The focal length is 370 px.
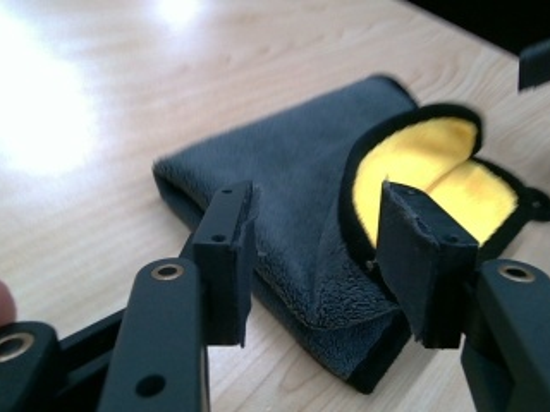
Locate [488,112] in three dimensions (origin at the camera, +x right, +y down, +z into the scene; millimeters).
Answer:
(208, -91, 357)

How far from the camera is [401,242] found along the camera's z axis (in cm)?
8.8

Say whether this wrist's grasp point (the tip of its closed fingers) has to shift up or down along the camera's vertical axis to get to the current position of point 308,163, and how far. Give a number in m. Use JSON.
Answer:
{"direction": "up", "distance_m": 0.032}

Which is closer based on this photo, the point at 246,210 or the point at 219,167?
the point at 246,210

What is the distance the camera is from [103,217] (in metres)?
0.183

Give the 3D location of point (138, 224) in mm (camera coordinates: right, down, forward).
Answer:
(-67, 9, 185)

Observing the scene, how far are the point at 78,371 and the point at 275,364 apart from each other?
10.3 cm

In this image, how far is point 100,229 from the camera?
0.585ft

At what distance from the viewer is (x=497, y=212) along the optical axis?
0.228m

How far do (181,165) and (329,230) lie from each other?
0.260 ft

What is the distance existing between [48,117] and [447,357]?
0.254 meters

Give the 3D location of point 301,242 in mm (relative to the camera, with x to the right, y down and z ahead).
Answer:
(13, 18, 180)

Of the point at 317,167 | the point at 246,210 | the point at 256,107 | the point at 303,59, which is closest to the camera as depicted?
the point at 246,210

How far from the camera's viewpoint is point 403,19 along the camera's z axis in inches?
19.14

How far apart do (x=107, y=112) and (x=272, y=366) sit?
18.6 cm

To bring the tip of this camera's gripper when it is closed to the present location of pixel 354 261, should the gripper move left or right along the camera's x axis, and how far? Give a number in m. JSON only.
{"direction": "right", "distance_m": 0.023}

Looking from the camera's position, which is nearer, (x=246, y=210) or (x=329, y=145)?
(x=246, y=210)

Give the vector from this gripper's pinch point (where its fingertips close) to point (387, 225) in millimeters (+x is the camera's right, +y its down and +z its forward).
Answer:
(18, -2, -16)

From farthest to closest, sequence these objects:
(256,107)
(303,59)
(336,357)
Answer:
(303,59) > (256,107) > (336,357)

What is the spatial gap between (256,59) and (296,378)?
0.885ft

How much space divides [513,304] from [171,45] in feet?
1.060

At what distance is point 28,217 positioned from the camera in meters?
0.175

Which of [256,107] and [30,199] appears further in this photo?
[256,107]

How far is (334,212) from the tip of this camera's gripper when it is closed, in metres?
0.083

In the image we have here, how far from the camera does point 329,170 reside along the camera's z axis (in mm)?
216

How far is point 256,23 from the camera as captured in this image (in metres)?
0.382

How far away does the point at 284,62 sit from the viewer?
0.338 m
